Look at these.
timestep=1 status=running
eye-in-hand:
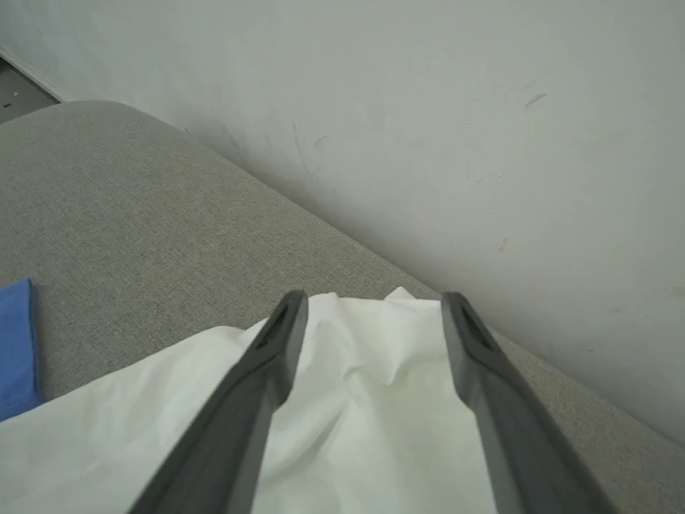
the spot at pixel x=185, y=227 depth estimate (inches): 12
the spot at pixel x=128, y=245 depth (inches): 11
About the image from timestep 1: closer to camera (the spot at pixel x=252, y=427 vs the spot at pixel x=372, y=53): spot at pixel x=252, y=427
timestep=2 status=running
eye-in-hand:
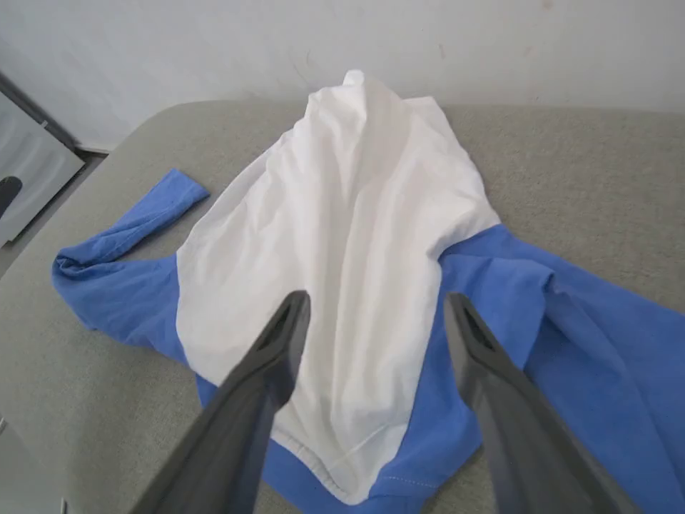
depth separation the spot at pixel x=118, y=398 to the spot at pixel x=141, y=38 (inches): 17
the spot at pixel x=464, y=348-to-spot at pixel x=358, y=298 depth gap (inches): 7
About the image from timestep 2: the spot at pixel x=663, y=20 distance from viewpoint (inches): 12
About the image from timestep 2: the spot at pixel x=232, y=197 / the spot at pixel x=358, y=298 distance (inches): 7
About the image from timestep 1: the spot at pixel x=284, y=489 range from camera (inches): 7
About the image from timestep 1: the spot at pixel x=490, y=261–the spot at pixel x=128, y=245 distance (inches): 12
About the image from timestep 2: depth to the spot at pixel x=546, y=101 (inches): 17
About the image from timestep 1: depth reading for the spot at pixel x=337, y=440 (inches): 7
